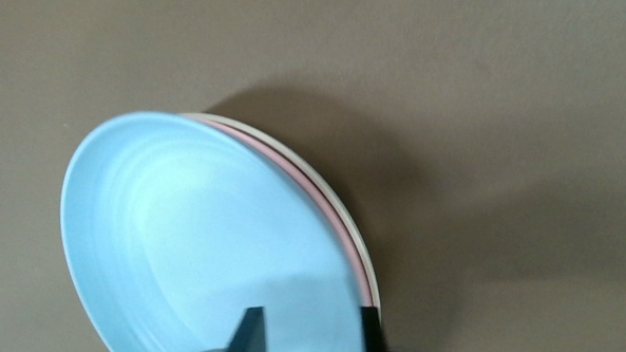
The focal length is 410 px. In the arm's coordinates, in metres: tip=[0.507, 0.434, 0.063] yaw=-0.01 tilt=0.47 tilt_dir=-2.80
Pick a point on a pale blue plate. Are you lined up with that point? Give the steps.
Pale blue plate: pixel (198, 253)
Going straight down, the gripper lands at: (364, 266)
Error right in the picture ≈ -0.097 m
Error up in the picture ≈ -0.003 m
Picture right, in the arm's axes = (cos(yaw), sin(yaw)) = (cos(-0.01), sin(-0.01)) = (1.000, -0.010)
Picture up, in the arm's axes = (-sin(yaw), cos(yaw)) = (0.010, 1.000)
Move = error right · picture right + error up · picture up = -0.097 · (1.000, -0.010) + (-0.003) · (0.010, 1.000) = (-0.097, -0.002) m
Goal = tip + move = (0.507, 0.434) + (-0.097, -0.002) = (0.410, 0.432) m
Distance to move = √((-0.097)² + (-0.002)²) = 0.097 m
Lined up (within 0.02 m)? 0.097 ≥ 0.02, so no
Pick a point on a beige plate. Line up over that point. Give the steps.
Beige plate: pixel (338, 205)
Going straight down, the gripper lands at: (364, 266)
Error right in the picture ≈ -0.006 m
Error up in the picture ≈ 0.039 m
Picture right, in the arm's axes = (cos(yaw), sin(yaw)) = (cos(-0.01), sin(-0.01)) = (1.000, -0.010)
Picture up, in the arm's axes = (-sin(yaw), cos(yaw)) = (0.010, 1.000)
Move = error right · picture right + error up · picture up = -0.006 · (1.000, -0.010) + 0.039 · (0.010, 1.000) = (-0.006, 0.039) m
Goal = tip + move = (0.507, 0.434) + (-0.006, 0.039) = (0.501, 0.473) m
Distance to move = √((-0.006)² + 0.039²) = 0.039 m
Lined up before the move (within 0.02 m)? 0.039 ≥ 0.02, so no
